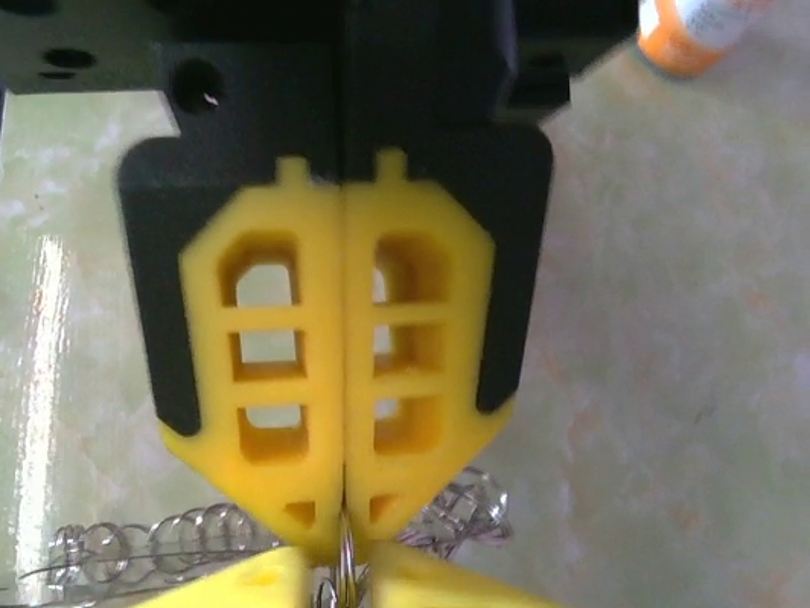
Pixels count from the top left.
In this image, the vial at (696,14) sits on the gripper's right.
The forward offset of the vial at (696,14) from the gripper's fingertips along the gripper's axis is 10.5 inches.
